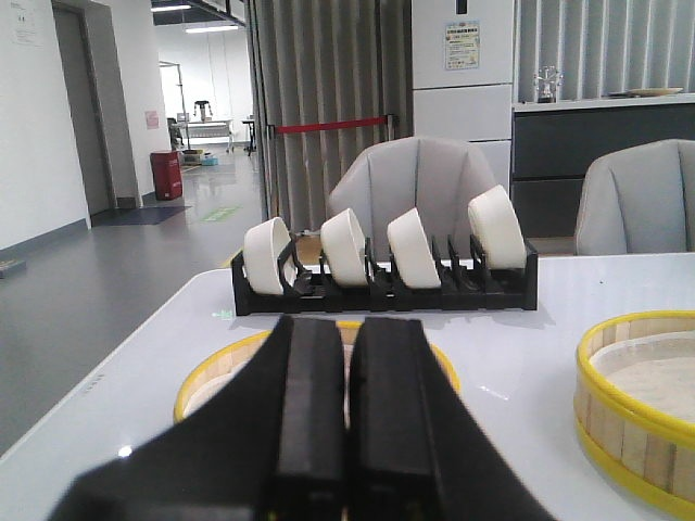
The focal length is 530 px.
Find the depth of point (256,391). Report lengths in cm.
It's 8.6 cm away.
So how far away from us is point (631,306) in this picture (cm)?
Roughly 69.3 cm.
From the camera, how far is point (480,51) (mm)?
3181 mm from the camera.
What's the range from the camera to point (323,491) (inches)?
Looks like 2.8 in.
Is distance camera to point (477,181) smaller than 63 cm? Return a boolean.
false
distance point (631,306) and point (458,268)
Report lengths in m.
About 0.227 m apart.
